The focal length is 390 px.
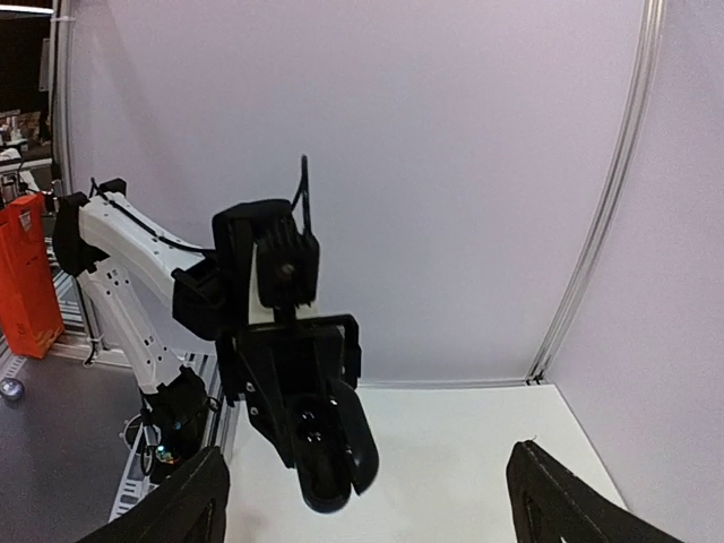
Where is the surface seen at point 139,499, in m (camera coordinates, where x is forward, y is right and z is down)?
(0.441, -0.336, 0.344)

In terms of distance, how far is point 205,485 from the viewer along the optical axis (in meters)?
0.078

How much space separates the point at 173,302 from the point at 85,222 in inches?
6.44

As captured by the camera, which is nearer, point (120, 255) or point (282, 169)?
point (120, 255)

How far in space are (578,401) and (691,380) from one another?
0.304 m

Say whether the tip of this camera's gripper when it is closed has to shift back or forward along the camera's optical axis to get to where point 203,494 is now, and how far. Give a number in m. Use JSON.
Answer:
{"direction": "back", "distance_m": 0.017}

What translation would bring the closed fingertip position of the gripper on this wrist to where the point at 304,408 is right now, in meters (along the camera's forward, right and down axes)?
(0.102, -0.032, 0.021)

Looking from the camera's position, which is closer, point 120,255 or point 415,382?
point 120,255

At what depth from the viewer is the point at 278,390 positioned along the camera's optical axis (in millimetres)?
213

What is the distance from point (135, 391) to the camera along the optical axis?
0.621 meters

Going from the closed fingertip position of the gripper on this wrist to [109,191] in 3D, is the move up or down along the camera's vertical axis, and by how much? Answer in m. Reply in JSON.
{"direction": "up", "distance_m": 0.151}

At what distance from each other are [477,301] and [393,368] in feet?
0.761

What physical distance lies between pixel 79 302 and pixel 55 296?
12.1cm

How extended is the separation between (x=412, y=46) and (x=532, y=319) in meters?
0.614

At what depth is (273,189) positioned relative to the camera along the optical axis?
607 mm

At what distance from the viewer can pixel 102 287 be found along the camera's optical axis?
16.45 inches

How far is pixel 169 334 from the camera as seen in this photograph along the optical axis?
73.3 cm

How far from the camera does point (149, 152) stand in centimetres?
54.6

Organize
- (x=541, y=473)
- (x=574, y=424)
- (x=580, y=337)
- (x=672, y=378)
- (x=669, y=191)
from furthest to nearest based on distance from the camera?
1. (x=580, y=337)
2. (x=574, y=424)
3. (x=669, y=191)
4. (x=672, y=378)
5. (x=541, y=473)

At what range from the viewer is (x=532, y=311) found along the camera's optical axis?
79.3 cm

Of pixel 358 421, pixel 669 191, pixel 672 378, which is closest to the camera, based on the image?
pixel 358 421

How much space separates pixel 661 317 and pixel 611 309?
13.4 centimetres

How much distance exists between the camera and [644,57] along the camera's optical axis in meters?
0.521

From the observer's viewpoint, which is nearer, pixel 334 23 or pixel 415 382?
pixel 334 23

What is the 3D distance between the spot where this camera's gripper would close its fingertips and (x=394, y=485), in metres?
0.548

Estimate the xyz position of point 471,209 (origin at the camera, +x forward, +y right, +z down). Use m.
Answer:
(0.662, 0.190, -0.107)

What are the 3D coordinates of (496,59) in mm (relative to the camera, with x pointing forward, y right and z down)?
(536, 214, -341)
